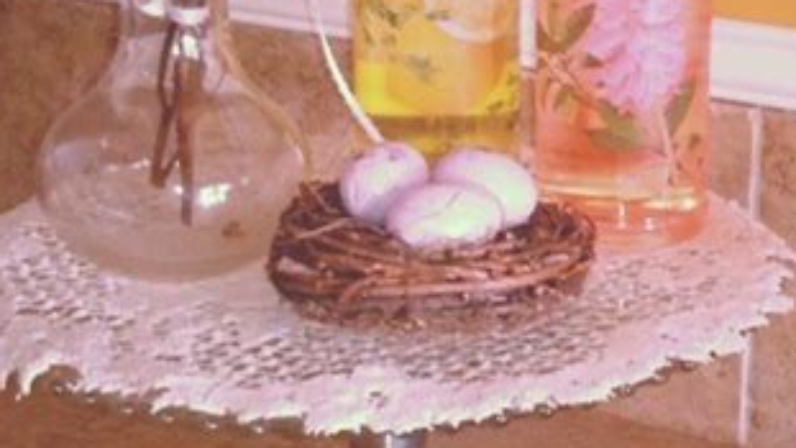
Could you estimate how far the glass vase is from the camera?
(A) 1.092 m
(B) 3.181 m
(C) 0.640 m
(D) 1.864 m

(A)

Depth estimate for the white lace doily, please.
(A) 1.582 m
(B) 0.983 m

(B)

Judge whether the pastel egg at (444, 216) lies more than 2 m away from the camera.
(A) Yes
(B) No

(B)

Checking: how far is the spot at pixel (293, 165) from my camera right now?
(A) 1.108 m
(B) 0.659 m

(A)

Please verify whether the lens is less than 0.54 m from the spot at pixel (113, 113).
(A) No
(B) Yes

(A)

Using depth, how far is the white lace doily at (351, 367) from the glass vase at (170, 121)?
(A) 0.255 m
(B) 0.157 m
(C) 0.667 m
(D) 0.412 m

(B)

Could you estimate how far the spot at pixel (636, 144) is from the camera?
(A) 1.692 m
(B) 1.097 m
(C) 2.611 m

(B)

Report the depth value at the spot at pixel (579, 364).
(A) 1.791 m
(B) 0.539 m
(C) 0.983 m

(C)

